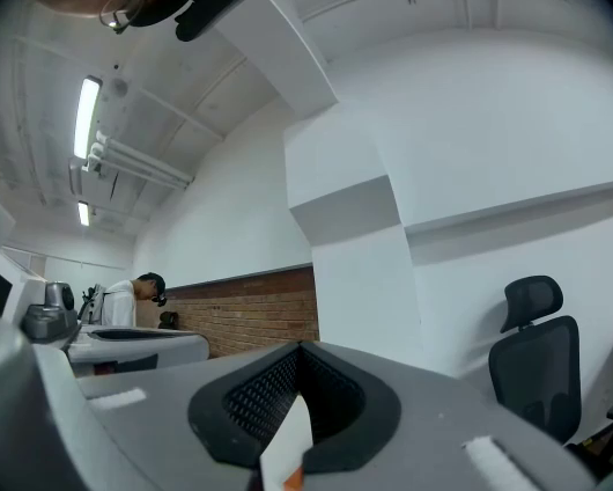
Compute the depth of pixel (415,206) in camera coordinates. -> Close to 25.4 in.
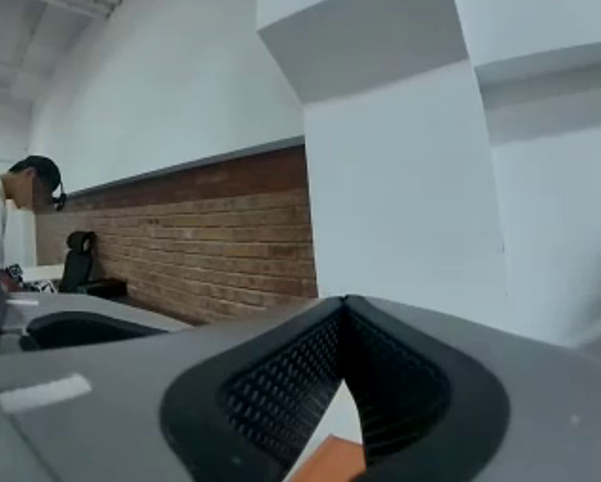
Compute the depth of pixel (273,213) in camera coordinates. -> Close to 40.0 in.
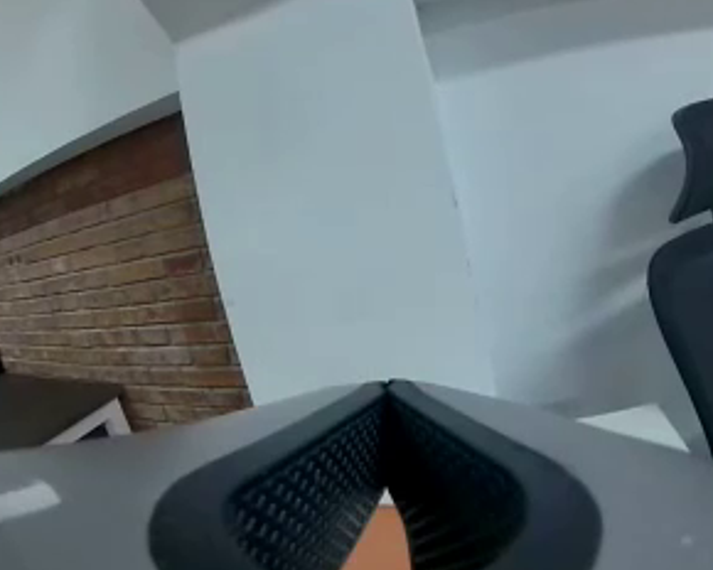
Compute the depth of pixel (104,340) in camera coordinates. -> Close to 42.2 in.
